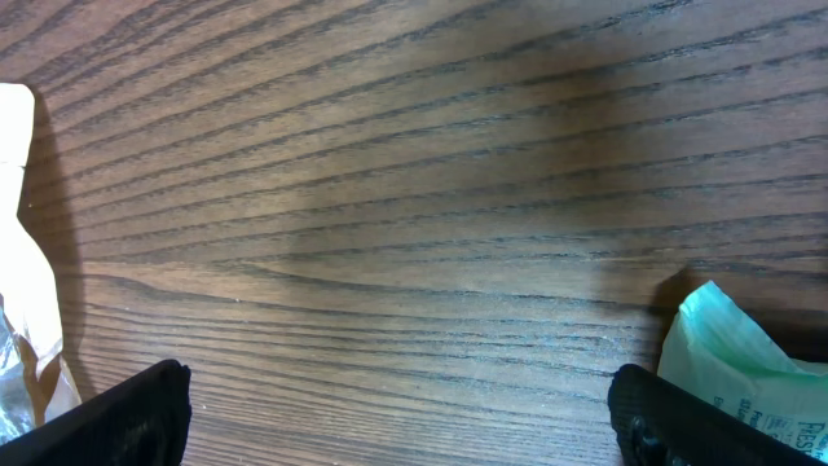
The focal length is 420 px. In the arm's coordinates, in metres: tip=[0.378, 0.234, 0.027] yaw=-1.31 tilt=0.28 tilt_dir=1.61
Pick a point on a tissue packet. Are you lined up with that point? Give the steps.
Tissue packet: at (726, 363)
Going straight down, the gripper lands at: (441, 310)
Offset right in the picture ≈ 0.066 m
Offset up in the picture ≈ 0.008 m (measured in the arm's xy plane; from this camera angle, the point appears below the landing spot)
Picture right, in the arm's axes = (cos(yaw), sin(yaw)) = (cos(-1.31), sin(-1.31)) = (0.258, -0.966)
Picture up, in the arm's axes = (-sin(yaw), cos(yaw)) = (0.966, 0.258)
Move = offset right × picture right + offset up × picture up = 0.066 × (0.258, -0.966) + 0.008 × (0.966, 0.258) = (0.025, -0.062) m
Target = tip + move = (0.378, 0.234) + (0.025, -0.062) = (0.403, 0.172) m
Length of the move = √(0.025² + (-0.062)²) = 0.067 m
Lined up (within 0.02 m)? 0.067 ≥ 0.02, so no
